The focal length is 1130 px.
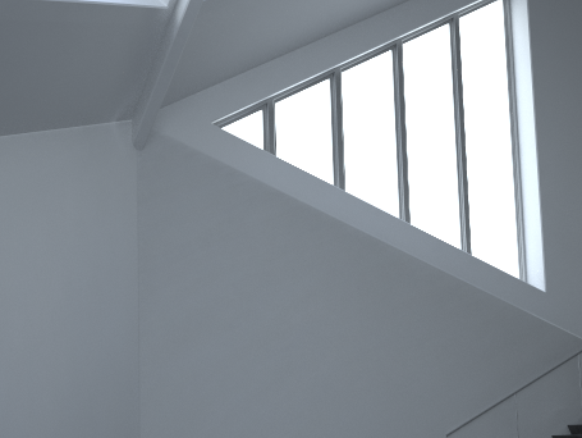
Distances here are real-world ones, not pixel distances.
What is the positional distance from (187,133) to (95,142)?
6.33 feet

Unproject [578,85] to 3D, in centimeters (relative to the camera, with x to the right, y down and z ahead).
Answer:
(543, -252, 2119)

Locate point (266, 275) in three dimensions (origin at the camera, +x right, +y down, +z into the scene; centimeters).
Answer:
(-36, 87, 1738)

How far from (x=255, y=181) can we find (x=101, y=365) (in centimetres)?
399

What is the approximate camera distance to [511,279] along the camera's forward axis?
1960 centimetres

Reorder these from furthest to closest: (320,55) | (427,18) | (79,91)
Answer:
(427,18) → (320,55) → (79,91)

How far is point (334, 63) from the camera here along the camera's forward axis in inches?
735

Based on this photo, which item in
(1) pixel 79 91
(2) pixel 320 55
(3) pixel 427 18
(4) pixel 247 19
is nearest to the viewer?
(1) pixel 79 91

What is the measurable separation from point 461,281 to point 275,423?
168 inches

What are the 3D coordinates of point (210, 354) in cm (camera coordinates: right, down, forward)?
(-118, 199, 1673)

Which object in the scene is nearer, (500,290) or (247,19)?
(247,19)

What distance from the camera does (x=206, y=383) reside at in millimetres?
16611

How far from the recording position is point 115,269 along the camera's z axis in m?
15.8

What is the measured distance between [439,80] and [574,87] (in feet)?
9.04

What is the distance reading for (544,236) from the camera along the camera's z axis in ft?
66.0

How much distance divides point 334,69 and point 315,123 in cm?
101

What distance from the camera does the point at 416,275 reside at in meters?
18.7

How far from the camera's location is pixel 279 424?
17.0m

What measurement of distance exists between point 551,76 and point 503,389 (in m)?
5.97

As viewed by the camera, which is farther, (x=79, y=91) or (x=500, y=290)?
(x=500, y=290)

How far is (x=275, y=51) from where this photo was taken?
1798 centimetres

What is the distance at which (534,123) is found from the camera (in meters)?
20.5

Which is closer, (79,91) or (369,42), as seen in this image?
(79,91)
